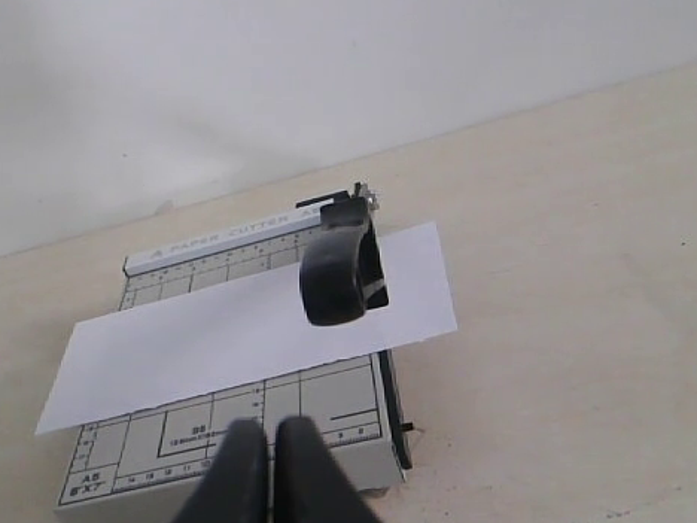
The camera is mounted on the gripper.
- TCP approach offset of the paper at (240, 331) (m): 0.303
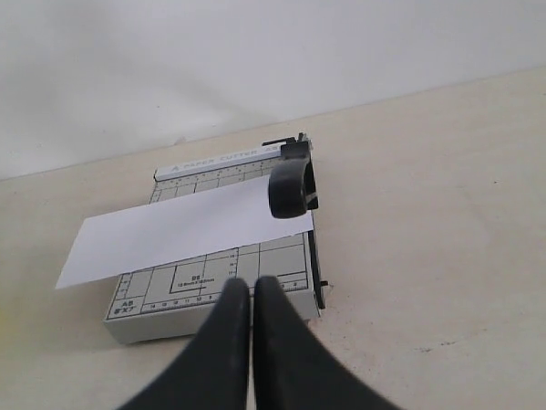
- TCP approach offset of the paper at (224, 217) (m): 0.307
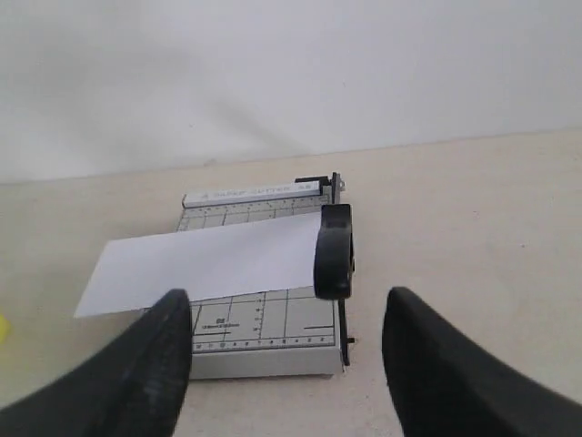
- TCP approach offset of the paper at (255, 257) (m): 0.290
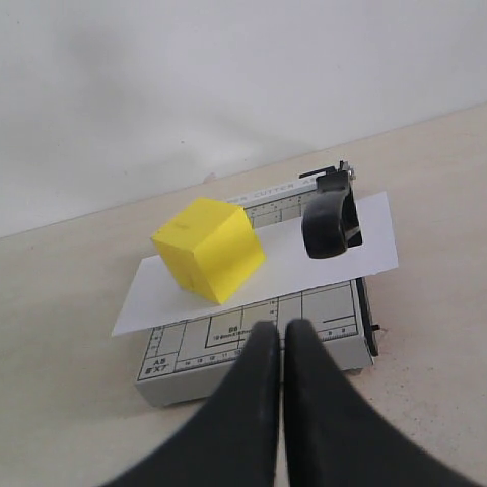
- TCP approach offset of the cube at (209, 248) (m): 0.262
